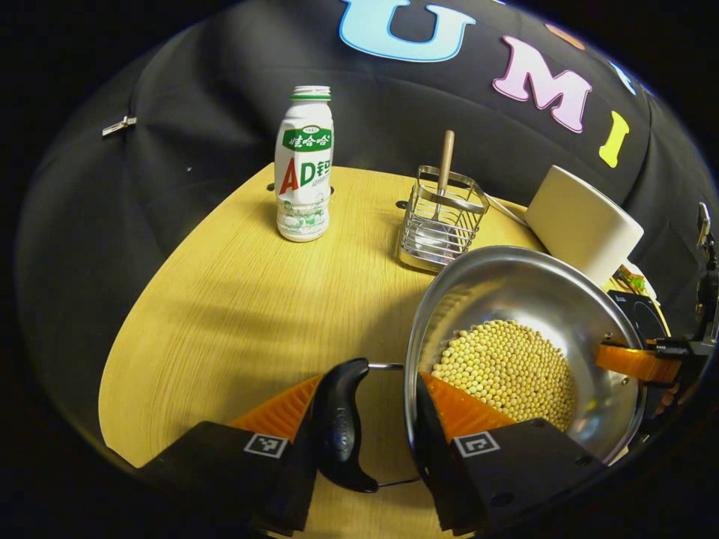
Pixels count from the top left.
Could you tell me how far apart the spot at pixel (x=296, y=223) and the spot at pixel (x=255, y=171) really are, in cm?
Around 38.5 cm.
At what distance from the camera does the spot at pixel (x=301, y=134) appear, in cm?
Around 17.8 cm.
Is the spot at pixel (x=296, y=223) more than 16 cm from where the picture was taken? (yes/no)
Yes.
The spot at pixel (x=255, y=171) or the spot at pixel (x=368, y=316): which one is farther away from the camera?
The spot at pixel (x=255, y=171).
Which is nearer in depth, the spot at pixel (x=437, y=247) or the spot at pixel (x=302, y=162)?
The spot at pixel (x=302, y=162).
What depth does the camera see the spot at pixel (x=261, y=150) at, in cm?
Around 46.8 cm.
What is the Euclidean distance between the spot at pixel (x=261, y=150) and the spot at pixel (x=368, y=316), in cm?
Around 50.4 cm.
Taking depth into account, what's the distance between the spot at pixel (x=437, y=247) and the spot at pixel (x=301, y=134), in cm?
Around 18.8 cm.
